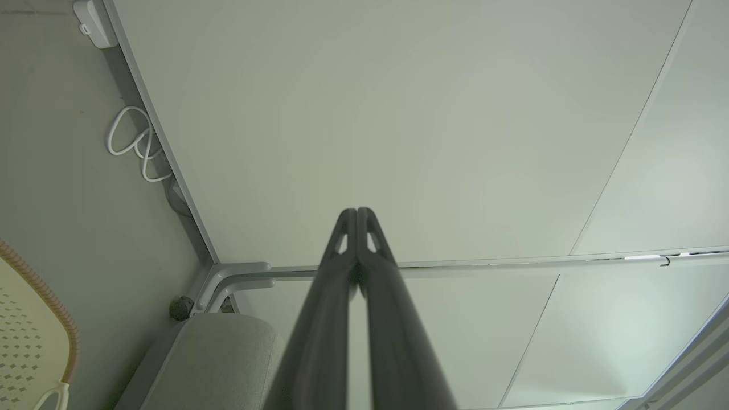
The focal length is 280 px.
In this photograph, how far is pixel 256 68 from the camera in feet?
1.962

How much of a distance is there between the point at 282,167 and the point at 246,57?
0.263 m

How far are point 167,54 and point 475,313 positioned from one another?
3.851 ft

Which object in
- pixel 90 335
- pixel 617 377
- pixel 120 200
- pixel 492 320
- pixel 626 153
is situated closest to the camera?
pixel 90 335

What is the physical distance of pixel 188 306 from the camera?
789mm

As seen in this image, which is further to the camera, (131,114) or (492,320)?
(492,320)

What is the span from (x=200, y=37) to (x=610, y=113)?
0.940 meters

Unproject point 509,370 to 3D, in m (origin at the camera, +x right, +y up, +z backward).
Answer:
(0.648, -0.789, -1.230)

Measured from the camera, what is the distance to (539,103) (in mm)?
643

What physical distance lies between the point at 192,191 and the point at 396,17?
0.670m

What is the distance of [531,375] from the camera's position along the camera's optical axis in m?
1.254

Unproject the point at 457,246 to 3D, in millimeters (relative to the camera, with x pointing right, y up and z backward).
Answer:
(293, -162, -885)

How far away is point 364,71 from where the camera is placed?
1.993 ft

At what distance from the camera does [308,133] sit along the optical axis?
67.9 centimetres

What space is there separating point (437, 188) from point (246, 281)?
704mm

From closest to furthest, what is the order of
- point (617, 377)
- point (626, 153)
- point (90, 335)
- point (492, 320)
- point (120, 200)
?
point (90, 335), point (120, 200), point (626, 153), point (492, 320), point (617, 377)

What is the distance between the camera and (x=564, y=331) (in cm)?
106.4

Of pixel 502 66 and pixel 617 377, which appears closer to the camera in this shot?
pixel 502 66

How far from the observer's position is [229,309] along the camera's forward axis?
1034 mm

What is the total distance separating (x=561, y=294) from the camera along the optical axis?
941 millimetres

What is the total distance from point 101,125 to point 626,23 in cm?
113.4

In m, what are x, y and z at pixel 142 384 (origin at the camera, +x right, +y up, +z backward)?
(-0.456, -0.387, -0.545)

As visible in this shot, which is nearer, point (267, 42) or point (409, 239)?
point (267, 42)
